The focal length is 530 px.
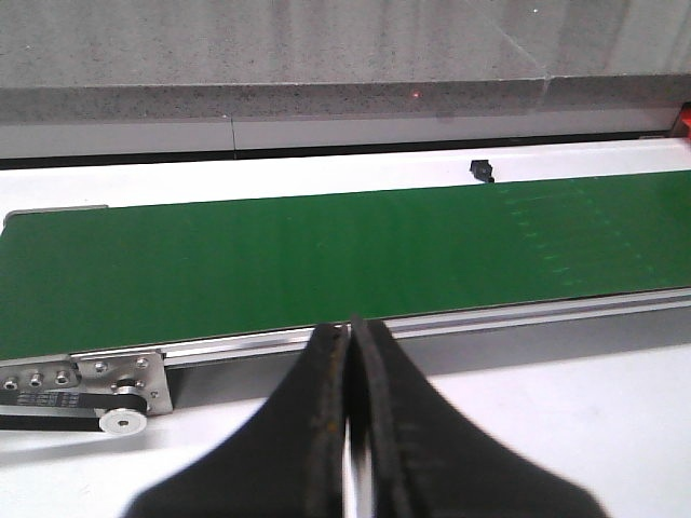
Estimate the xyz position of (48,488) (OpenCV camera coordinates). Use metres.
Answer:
(-0.187, 0.159, 0.333)

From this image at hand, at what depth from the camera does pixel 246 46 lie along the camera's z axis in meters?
0.660

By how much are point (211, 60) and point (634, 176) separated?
47.2 cm

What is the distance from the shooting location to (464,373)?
1.369ft

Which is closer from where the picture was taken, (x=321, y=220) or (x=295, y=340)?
(x=295, y=340)

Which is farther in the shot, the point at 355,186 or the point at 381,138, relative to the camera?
the point at 381,138

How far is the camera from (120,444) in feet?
1.176

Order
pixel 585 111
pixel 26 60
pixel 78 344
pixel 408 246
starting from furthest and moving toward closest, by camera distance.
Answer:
1. pixel 585 111
2. pixel 26 60
3. pixel 408 246
4. pixel 78 344

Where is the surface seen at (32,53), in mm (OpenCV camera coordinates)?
(-358, -207, 609)

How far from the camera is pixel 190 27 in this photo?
2.313 feet

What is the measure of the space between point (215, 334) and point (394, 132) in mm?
395

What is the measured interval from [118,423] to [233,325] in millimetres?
91

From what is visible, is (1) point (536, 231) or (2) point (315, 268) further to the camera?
(1) point (536, 231)

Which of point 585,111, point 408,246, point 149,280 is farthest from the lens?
point 585,111

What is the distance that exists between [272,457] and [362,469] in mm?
46

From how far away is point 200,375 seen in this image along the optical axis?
404 millimetres

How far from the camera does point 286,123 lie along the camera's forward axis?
62.6cm

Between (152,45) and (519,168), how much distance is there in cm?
47.1

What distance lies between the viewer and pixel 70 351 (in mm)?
330

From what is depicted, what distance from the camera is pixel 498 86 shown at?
0.629 meters

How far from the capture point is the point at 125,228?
0.424 metres

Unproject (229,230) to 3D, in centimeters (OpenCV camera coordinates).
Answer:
(-9.5, -0.4, 42.8)

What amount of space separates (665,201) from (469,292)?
23.5cm
